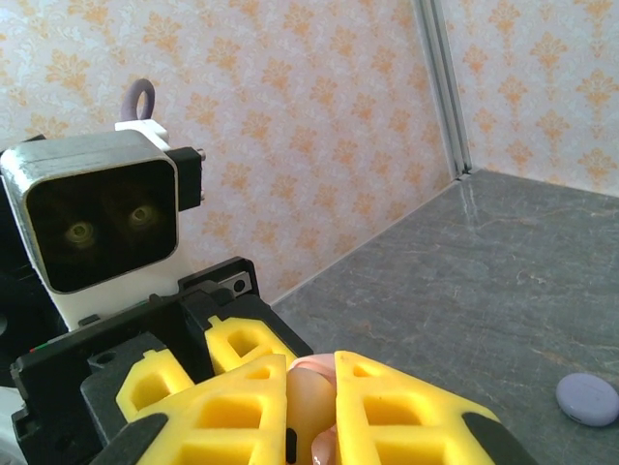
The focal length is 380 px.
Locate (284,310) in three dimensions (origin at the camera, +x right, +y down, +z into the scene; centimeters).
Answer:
(-5.0, 14.2, 66.5)

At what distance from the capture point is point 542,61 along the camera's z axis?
1.992 ft

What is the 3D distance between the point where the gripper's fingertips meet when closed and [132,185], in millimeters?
75

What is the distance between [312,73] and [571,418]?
2.015 feet

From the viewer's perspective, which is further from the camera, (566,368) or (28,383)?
(566,368)

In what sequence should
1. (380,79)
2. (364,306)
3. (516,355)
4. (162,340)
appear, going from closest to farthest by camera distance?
(162,340) → (516,355) → (364,306) → (380,79)

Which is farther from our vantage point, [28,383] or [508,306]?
[508,306]

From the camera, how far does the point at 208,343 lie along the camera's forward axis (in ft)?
0.43

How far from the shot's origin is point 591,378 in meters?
0.36

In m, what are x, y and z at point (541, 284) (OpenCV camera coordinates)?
(0.304, 0.073, 0.501)

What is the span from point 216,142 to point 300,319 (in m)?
0.33

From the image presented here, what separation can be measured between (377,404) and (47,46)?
0.64m

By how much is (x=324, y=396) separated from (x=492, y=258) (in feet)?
1.84

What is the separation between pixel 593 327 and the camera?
424mm

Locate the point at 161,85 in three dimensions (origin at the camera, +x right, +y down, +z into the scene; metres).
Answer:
(-0.236, -0.222, 0.581)

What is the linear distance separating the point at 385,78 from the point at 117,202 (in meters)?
0.72

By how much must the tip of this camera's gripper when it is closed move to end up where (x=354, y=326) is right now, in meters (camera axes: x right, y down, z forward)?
(0.061, 0.111, 0.473)

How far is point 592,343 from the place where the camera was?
41.1 cm

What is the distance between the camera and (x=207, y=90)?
0.61 meters

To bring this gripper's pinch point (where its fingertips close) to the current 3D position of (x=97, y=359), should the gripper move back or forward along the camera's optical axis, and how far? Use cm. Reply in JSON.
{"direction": "forward", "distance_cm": 2.7}

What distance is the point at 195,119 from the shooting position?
618 mm

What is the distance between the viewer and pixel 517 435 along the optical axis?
36.3 cm

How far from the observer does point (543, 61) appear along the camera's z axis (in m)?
0.61

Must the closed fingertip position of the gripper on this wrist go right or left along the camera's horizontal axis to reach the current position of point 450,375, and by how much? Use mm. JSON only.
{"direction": "right", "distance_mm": 161}

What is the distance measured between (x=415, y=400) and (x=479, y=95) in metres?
0.81

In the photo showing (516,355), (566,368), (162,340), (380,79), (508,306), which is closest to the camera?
(162,340)

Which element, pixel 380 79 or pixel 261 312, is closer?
pixel 261 312
